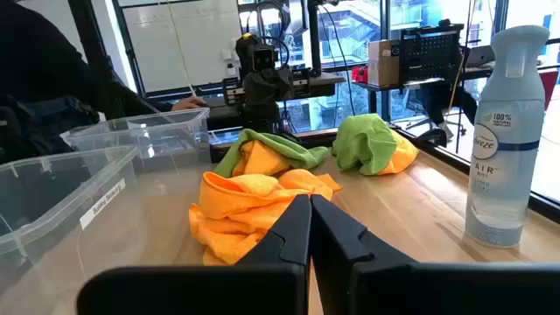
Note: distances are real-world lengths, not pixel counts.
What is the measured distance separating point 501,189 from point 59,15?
3919mm

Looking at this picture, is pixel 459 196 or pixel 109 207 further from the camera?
pixel 459 196

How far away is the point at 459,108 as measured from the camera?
7.981 ft

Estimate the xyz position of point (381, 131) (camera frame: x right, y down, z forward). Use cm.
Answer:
(20.6, -5.7, 60.2)

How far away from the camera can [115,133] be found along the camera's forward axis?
20.73 inches

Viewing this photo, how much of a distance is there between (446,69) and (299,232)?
2692mm

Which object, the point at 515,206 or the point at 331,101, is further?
the point at 331,101

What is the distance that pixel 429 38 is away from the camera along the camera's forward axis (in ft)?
7.19

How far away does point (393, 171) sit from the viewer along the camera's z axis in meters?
0.56

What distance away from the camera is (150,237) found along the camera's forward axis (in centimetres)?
45.2

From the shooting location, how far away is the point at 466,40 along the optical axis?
89.24 inches

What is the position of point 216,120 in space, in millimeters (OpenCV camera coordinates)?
(-274, -154, 1143)

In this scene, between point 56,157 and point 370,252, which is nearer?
point 370,252

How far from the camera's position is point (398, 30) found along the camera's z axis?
7.290 feet

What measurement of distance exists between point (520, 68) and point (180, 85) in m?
3.69

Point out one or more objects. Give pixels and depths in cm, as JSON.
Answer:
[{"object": "pale blue spray bottle", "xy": [503, 131], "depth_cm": 29.2}]

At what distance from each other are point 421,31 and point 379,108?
1.15 m

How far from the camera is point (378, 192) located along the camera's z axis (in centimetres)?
50.4
